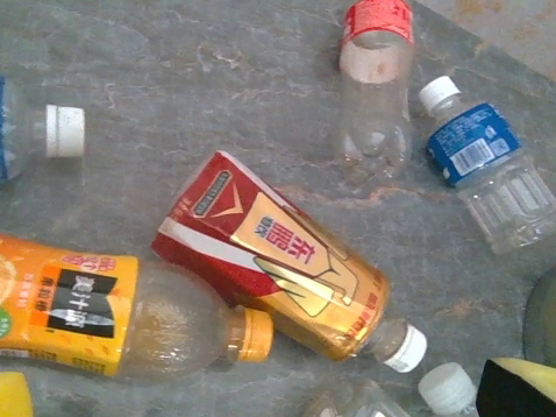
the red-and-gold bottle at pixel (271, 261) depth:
26 cm
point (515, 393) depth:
8 cm
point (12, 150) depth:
24 cm
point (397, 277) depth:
36 cm
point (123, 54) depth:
35 cm
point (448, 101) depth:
41 cm
